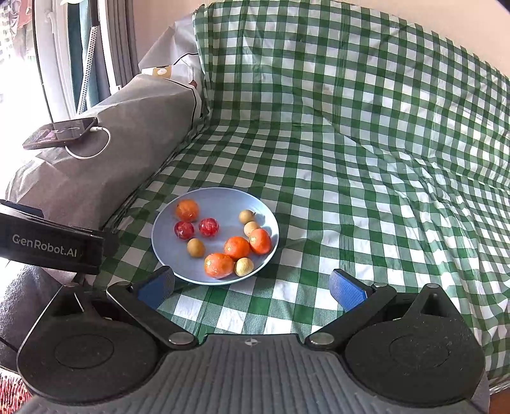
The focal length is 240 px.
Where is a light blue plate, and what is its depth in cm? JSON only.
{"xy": [220, 203], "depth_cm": 41.8}
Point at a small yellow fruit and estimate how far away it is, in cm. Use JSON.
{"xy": [245, 266], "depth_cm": 31.2}
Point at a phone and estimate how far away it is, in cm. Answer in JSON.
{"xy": [57, 134], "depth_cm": 29.2}
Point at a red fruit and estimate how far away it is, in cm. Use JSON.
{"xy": [185, 230], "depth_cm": 35.2}
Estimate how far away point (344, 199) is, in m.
0.461
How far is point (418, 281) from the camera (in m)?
0.318
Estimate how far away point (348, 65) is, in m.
0.534
